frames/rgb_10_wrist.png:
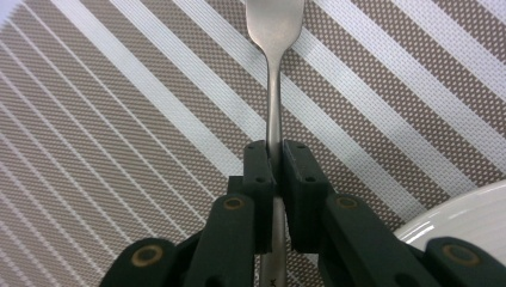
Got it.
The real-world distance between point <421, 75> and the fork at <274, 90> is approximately 7.7 cm.
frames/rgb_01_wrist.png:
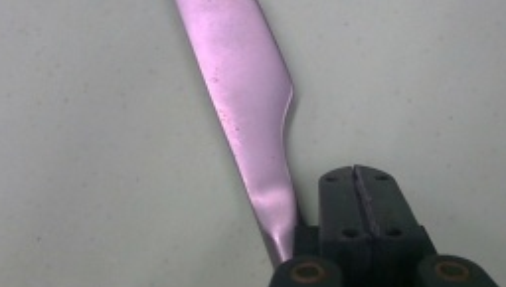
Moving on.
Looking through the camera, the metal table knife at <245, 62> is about 12.0 cm away.
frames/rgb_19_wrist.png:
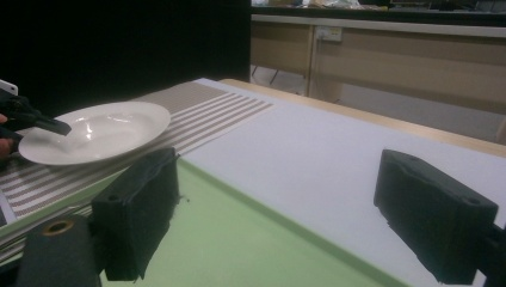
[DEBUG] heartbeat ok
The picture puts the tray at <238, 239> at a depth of 25.6 cm.
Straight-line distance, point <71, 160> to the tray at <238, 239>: 25.1 cm.
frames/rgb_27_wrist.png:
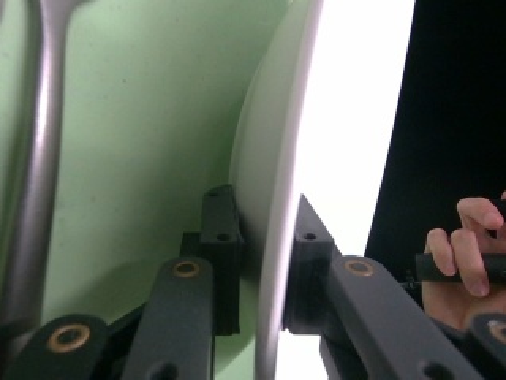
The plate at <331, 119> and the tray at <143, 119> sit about 12.7 cm from each other.
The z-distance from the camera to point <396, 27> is 17.9 cm.
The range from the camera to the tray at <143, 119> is 8.8 cm.
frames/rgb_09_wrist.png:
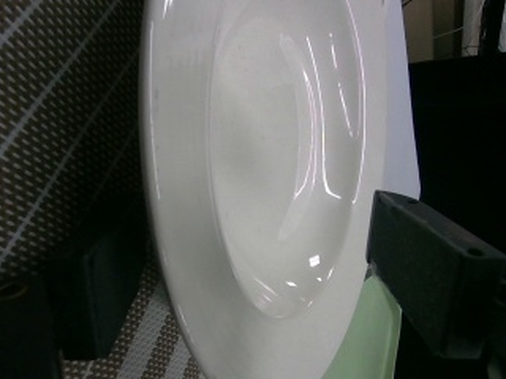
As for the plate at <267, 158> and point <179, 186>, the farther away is the plate at <267, 158>.
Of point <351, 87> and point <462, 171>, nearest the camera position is point <351, 87>.
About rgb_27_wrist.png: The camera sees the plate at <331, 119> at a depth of 19.1 cm.
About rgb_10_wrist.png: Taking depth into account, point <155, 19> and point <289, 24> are 7.9 cm apart.
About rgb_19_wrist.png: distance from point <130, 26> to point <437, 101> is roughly 141.5 cm
